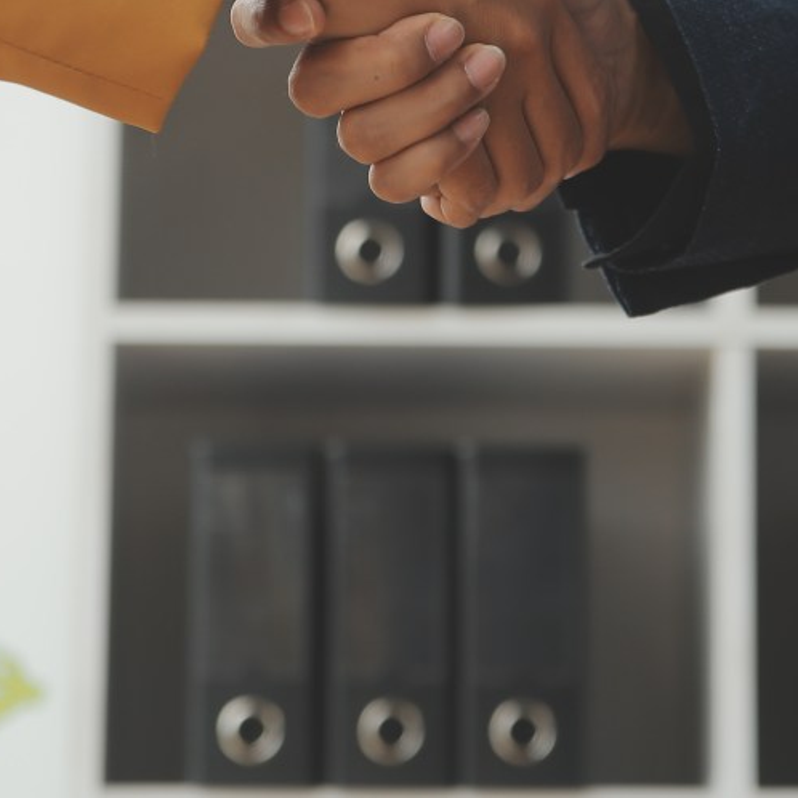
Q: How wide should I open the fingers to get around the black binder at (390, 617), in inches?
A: 3.4 inches
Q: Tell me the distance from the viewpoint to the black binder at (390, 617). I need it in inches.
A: 81.5 inches
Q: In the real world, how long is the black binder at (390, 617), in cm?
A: 24.0 centimeters
